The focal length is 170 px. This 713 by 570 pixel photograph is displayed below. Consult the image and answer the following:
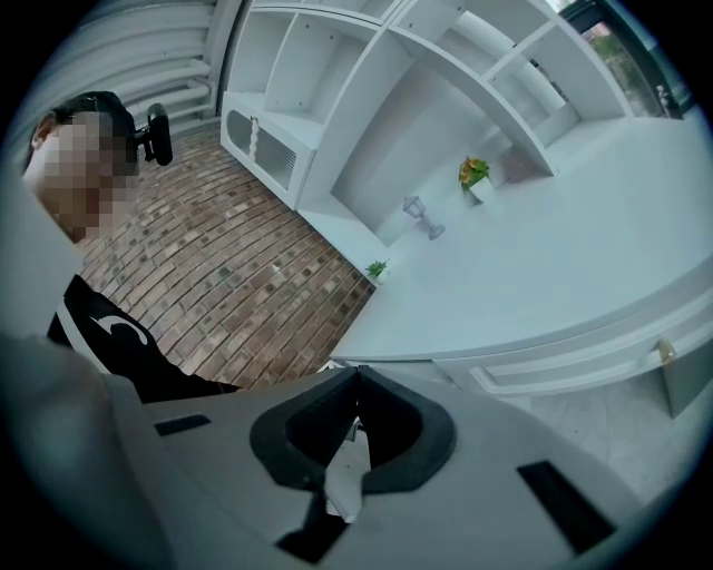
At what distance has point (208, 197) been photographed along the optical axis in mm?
616

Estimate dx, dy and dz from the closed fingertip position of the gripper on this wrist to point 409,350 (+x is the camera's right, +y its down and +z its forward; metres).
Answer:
(0.094, 0.058, 0.156)

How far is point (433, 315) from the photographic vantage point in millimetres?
282

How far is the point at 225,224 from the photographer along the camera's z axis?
626 millimetres

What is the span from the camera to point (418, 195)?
0.660 meters

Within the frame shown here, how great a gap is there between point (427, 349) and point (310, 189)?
0.708m

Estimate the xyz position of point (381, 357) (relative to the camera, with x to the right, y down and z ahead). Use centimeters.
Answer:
(4.8, 14.9, 31.8)

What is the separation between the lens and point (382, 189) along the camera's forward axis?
72.2 centimetres

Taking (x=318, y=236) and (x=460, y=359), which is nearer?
(x=460, y=359)

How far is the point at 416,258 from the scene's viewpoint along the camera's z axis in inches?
24.31

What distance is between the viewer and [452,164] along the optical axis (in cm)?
51.3

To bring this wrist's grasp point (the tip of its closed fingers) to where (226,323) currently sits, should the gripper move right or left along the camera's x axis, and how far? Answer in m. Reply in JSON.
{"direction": "left", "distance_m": 0.463}

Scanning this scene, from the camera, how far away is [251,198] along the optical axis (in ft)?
2.410

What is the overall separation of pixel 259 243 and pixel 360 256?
462 millimetres

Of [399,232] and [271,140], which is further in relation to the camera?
[399,232]

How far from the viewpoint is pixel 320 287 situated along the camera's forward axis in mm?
754

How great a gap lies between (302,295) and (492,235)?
679 millimetres

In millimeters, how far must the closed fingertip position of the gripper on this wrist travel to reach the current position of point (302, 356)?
585

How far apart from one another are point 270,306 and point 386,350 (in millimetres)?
498

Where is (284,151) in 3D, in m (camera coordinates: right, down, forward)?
(-0.266, -0.483, 0.497)

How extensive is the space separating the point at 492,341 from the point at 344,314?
0.652 metres

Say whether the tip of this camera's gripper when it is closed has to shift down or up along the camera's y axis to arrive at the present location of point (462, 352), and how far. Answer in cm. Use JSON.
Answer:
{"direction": "down", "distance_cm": 3.3}

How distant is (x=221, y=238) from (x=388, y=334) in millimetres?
759

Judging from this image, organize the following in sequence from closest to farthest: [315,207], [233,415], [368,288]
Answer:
[233,415] → [315,207] → [368,288]

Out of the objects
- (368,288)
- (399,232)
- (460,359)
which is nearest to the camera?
(460,359)

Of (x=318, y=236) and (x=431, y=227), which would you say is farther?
(x=318, y=236)

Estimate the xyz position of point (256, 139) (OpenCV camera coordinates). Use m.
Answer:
(-0.414, -0.594, 0.506)
